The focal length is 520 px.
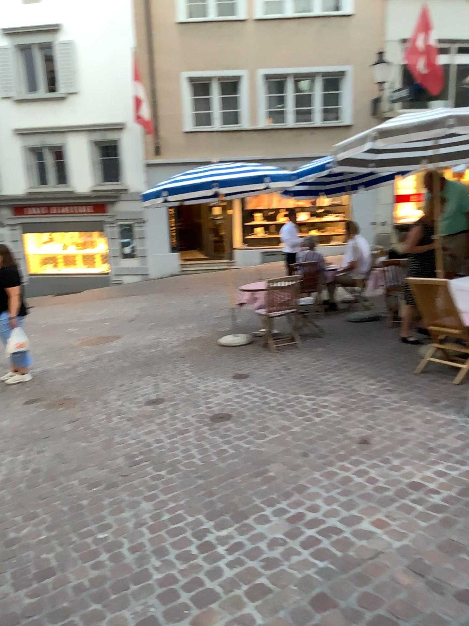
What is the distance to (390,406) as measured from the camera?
4.04 m

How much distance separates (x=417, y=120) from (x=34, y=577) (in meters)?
4.13

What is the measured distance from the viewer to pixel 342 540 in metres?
2.38

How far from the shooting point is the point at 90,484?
10.7 feet

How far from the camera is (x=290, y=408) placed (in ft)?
13.9

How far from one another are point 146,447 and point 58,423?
1.16 meters

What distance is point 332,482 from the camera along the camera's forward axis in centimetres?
294

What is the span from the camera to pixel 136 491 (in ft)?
10.2

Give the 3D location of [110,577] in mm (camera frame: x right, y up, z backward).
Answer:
(-552, -1210, -2330)

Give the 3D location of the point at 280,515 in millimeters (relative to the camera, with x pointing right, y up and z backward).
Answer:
(241, -1068, -2654)

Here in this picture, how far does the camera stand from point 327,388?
460 centimetres

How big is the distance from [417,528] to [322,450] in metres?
1.02

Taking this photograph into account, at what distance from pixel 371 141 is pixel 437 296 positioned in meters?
1.47

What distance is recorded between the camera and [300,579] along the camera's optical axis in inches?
84.9

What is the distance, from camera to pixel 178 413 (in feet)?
14.4

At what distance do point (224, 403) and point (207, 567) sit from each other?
2208 millimetres

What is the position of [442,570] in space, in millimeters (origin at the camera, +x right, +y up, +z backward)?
(847, -1069, -2115)
